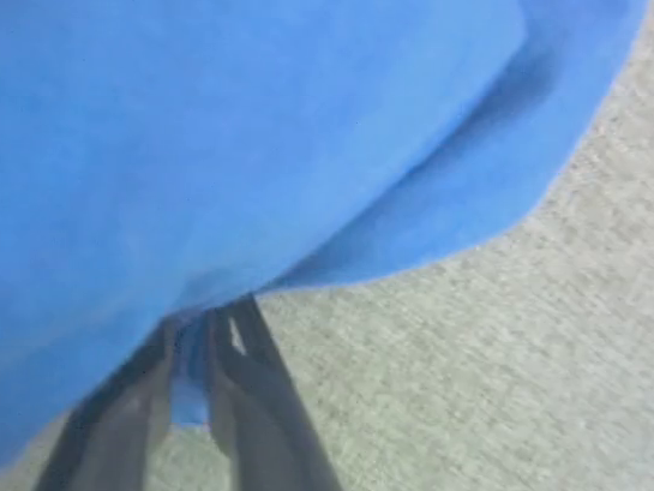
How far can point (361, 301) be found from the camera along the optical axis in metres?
0.107

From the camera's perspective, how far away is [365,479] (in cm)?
11.1

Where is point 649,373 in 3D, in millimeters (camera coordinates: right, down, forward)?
(60, 24, 133)

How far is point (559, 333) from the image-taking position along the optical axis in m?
0.124

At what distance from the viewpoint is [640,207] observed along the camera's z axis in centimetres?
12.9

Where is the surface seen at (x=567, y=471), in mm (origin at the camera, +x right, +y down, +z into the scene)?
(44, 42, 127)

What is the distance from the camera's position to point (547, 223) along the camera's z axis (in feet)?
0.396

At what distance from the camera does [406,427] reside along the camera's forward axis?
113mm

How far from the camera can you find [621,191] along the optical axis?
0.127m

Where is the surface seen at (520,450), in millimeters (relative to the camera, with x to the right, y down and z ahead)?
(34, 38, 123)

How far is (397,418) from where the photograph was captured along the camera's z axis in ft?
0.368

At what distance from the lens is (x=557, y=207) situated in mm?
121
